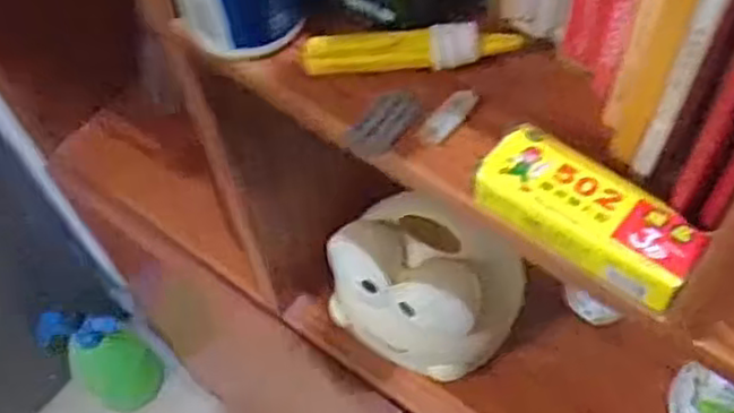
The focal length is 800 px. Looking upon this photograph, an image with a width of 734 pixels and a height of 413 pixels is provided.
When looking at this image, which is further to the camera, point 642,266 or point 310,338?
point 310,338

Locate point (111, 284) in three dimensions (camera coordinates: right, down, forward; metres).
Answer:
(-0.452, 0.140, 1.441)

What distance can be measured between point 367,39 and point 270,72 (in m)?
0.053

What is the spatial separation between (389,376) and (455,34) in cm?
40.1

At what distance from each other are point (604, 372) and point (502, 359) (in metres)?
0.094

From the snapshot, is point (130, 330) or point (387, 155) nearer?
point (387, 155)

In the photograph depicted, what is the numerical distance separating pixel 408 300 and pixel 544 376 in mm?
178

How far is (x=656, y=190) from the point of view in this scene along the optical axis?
1.212ft

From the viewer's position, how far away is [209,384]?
1.440 metres

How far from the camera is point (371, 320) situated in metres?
0.692

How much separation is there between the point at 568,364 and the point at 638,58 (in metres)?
0.447

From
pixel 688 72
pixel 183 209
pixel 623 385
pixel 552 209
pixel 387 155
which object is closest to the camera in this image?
pixel 688 72

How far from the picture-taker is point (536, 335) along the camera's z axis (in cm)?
73.2

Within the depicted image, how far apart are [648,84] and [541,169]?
0.057 metres

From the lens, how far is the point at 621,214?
33.8 cm

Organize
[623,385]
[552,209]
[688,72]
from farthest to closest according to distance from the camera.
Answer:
[623,385], [552,209], [688,72]

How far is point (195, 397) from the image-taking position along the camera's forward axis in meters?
1.449

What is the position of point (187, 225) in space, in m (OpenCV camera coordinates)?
(-0.194, 0.022, 0.882)

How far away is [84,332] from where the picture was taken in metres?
1.330

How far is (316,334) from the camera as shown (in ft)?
2.454

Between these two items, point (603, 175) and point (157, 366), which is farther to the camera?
point (157, 366)

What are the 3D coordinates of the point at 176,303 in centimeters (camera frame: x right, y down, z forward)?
(-33.3, 17.2, 141.6)

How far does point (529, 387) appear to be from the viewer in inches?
28.94
